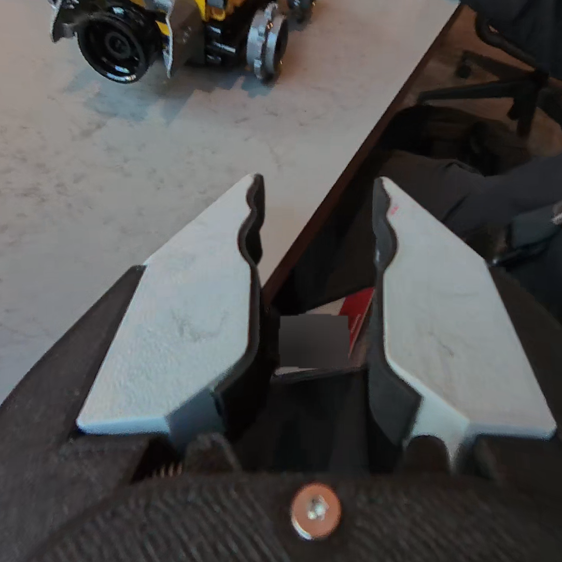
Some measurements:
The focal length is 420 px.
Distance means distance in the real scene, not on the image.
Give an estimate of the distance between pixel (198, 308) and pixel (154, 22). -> 159 mm
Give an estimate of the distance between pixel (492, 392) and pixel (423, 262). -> 33 mm
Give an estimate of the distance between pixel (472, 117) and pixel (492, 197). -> 471 mm
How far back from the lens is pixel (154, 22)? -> 180 mm
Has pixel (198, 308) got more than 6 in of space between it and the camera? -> No
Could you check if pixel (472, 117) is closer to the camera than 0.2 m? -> No
